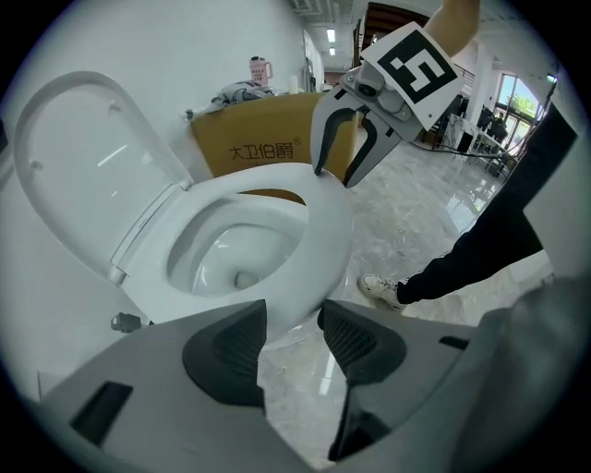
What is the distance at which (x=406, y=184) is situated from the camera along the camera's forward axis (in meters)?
0.978

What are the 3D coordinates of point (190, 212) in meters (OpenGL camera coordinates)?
(-0.272, 0.056, -0.318)

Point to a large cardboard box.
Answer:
[262, 149]

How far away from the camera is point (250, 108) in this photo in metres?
0.435

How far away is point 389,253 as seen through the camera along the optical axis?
26.28 inches

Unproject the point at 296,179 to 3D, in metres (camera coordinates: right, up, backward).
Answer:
(0.005, 0.072, -0.178)

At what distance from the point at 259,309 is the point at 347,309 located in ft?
0.171

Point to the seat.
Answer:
(318, 231)

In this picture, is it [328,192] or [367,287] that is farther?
[367,287]

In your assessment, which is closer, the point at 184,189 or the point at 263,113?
the point at 184,189

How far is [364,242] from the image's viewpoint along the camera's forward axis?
725mm

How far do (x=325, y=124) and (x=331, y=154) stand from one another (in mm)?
463

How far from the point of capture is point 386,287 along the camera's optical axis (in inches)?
19.96

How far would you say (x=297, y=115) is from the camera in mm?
433

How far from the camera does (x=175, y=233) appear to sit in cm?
29.1

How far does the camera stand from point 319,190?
15.3 centimetres

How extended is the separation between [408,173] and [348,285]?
4.251 ft

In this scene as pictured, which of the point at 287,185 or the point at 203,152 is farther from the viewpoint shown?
the point at 203,152

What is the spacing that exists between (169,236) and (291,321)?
0.367 meters
